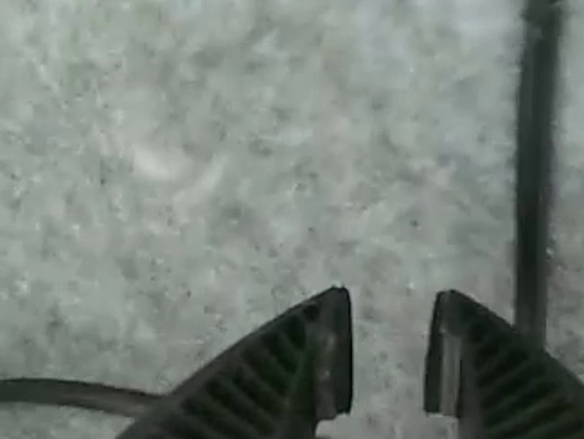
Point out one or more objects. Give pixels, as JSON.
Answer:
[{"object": "black cord", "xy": [545, 62]}]

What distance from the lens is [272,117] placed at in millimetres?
135

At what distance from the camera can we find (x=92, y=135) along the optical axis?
146mm

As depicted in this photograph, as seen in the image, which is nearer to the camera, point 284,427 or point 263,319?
point 284,427

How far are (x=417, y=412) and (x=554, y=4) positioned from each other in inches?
3.32

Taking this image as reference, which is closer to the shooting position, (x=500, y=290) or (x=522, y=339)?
(x=522, y=339)

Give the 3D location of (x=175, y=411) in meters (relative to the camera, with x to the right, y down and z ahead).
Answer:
(-0.014, 0.023, 0.103)

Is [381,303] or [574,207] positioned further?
[381,303]

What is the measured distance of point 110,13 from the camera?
134mm

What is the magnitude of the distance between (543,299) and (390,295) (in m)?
0.027

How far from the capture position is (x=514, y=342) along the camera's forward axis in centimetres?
11.4

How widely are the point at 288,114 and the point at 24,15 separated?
0.147 feet

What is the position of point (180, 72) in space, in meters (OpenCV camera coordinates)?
(-0.018, -0.024, 0.135)

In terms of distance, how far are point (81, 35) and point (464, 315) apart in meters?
0.076

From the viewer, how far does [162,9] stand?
0.429ft

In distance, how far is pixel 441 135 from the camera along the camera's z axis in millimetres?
128

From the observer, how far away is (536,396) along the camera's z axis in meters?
0.102

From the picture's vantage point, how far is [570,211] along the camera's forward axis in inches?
5.06
